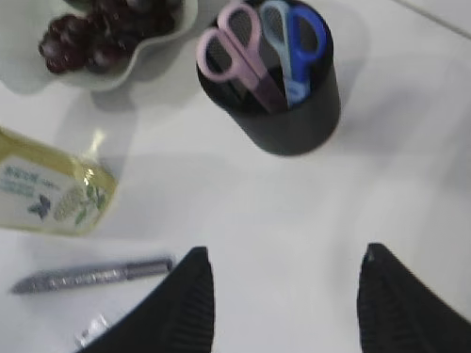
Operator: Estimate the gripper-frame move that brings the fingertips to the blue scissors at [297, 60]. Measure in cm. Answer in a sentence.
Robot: The fingertips need to go 1 cm to the right, 1 cm up and 18 cm forward.
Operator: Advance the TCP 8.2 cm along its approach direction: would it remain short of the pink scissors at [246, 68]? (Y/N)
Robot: Y
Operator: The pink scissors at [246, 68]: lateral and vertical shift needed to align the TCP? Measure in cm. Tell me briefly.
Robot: Approximately 2 cm to the left and 1 cm up.
